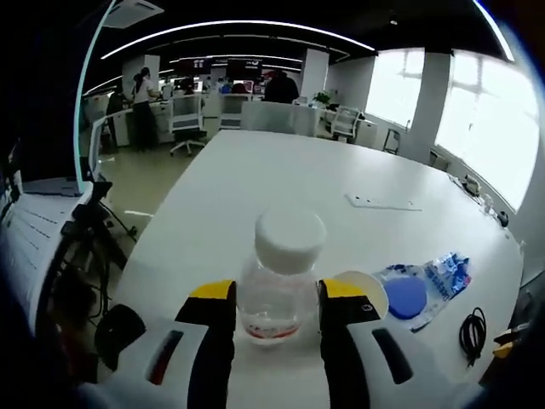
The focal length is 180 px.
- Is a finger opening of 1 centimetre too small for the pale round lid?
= Yes
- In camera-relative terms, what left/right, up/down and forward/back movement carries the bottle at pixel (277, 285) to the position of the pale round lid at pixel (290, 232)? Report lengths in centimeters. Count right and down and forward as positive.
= 0.5, -2.8, -1.0
